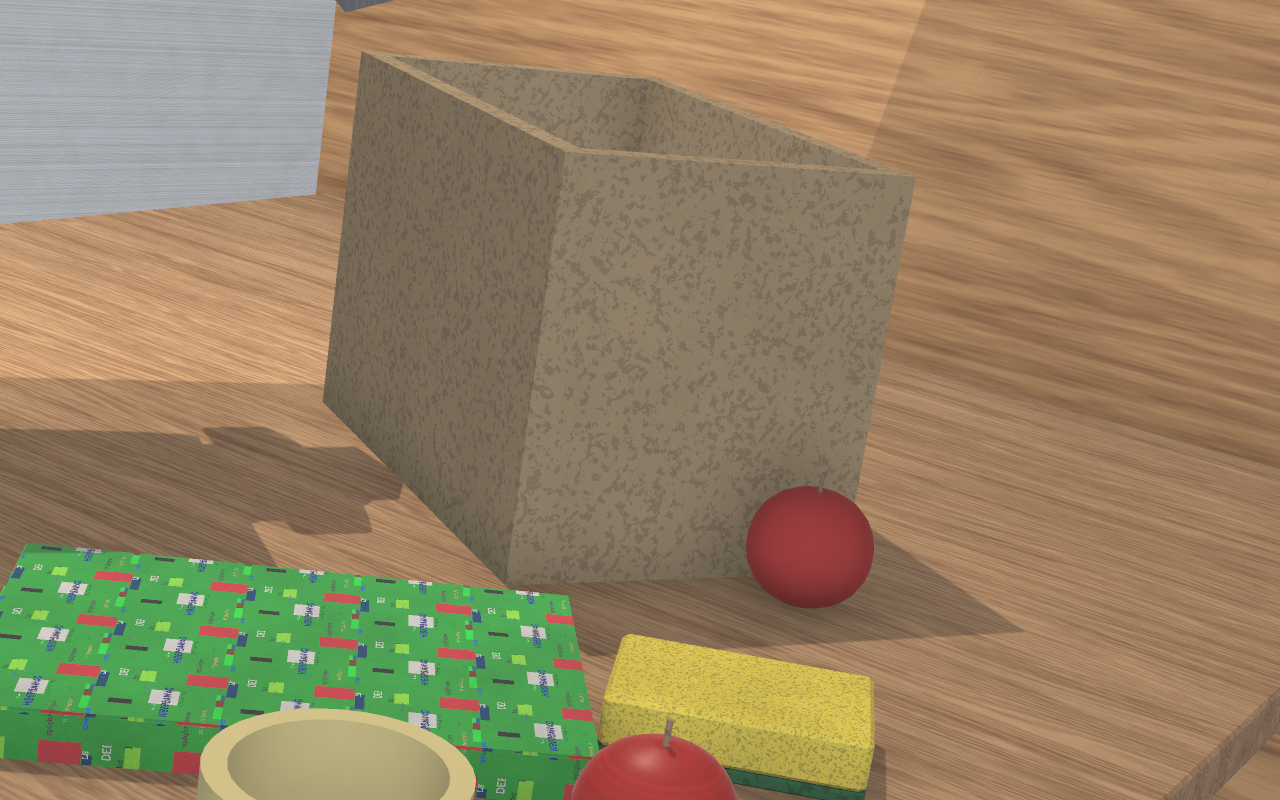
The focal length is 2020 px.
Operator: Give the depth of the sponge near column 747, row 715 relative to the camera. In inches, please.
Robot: 32.8 in.
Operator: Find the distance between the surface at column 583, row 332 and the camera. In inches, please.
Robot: 38.8 in.
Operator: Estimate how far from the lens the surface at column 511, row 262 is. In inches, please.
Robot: 39.6 in.
